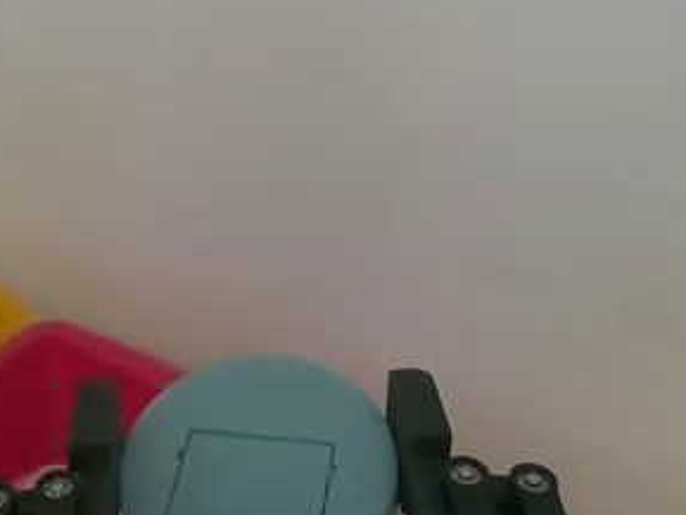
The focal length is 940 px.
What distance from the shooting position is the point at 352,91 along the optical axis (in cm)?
38.9

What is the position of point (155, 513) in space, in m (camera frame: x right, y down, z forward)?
(-0.032, 0.043, 0.158)

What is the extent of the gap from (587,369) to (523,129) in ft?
0.329

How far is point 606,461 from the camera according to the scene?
0.400 m

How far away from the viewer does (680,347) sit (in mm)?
363

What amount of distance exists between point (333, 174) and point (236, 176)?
5.4cm

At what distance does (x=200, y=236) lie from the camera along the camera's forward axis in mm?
467

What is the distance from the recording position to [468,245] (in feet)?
1.285

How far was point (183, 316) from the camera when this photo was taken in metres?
0.493

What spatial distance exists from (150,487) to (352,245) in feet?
0.878

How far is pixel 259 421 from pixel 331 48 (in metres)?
0.248

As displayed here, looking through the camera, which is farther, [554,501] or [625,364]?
[625,364]

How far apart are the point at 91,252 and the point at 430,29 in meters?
0.246

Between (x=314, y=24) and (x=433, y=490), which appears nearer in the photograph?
(x=433, y=490)

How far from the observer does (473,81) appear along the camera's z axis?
36.0cm

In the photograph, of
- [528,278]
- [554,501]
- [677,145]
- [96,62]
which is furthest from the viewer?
[96,62]

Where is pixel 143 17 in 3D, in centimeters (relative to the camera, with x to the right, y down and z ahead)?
(-9.4, -11.3, 42.8)

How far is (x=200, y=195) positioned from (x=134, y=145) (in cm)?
4.6

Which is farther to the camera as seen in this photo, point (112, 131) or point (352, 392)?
point (112, 131)

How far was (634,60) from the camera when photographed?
0.326m

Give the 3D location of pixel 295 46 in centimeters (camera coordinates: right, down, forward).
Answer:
(-2.0, -9.0, 39.3)

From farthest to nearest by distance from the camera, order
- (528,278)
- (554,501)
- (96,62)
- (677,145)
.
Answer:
(96,62), (528,278), (677,145), (554,501)

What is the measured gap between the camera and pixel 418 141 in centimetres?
38.3
